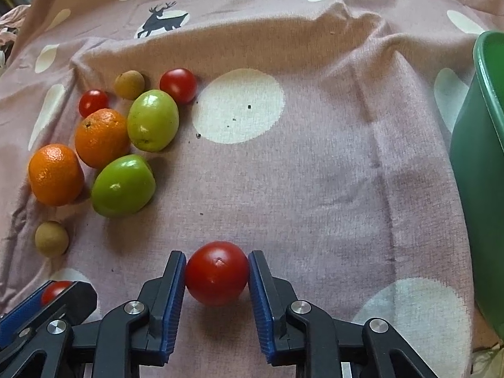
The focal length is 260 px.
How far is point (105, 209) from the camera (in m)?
0.146
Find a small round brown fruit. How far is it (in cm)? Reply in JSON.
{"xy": [129, 85], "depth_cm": 19.3}
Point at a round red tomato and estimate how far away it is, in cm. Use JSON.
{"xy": [217, 272], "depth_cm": 10.4}
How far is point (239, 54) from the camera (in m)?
0.185
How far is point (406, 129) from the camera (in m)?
0.113
